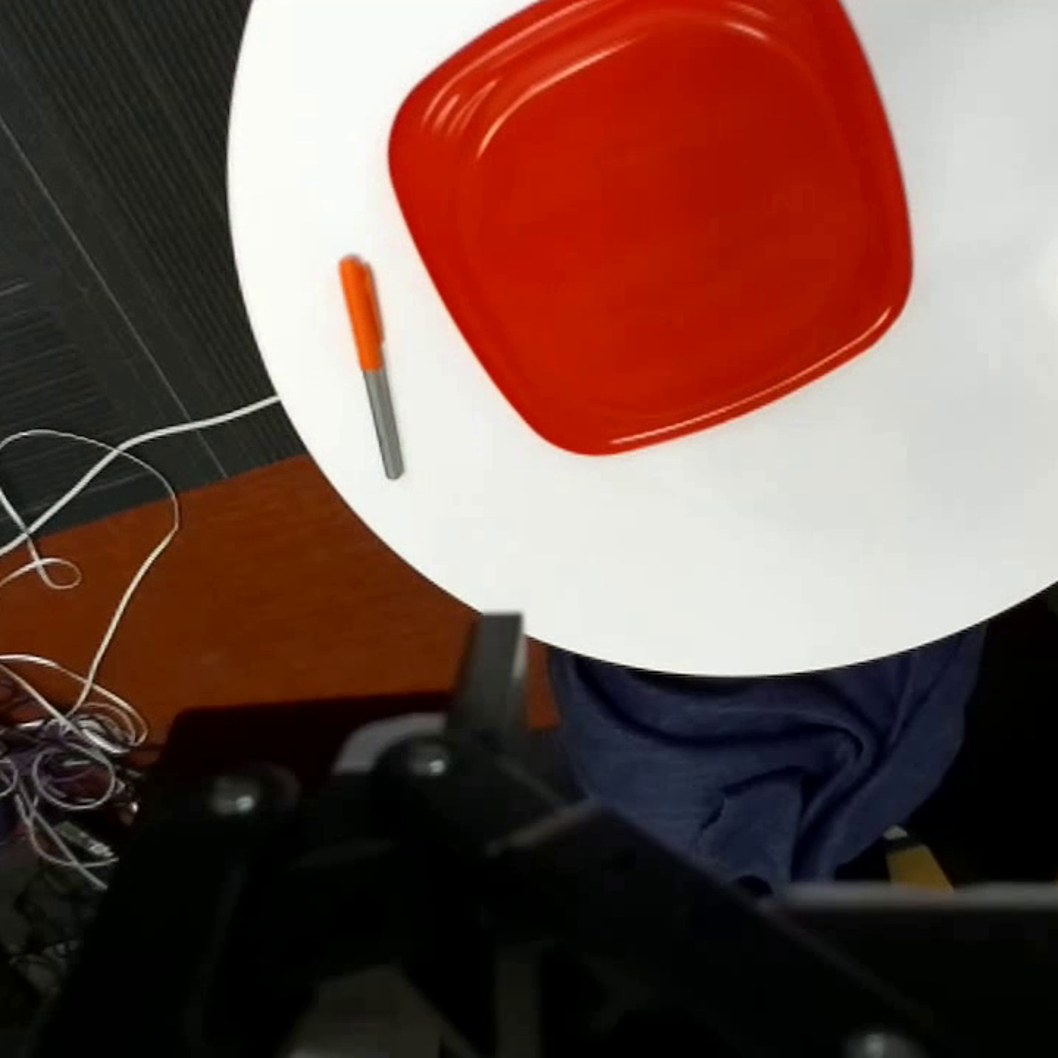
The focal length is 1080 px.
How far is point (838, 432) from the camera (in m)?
0.684
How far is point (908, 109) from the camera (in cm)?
56.7
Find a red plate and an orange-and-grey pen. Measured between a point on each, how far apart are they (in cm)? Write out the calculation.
Red plate: pixel (650, 174), depth ≈ 56.2 cm
Orange-and-grey pen: pixel (356, 276), depth ≈ 59.8 cm
Difference across the image ≈ 16.8 cm
Depth difference = 59.8 - 56.2 = 3.6 cm
Straight-line distance = sqrt(difference across the image^2 + depth difference^2) = sqrt(16.8^2 + 3.6^2) = 17.2 cm
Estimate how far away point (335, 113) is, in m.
0.555
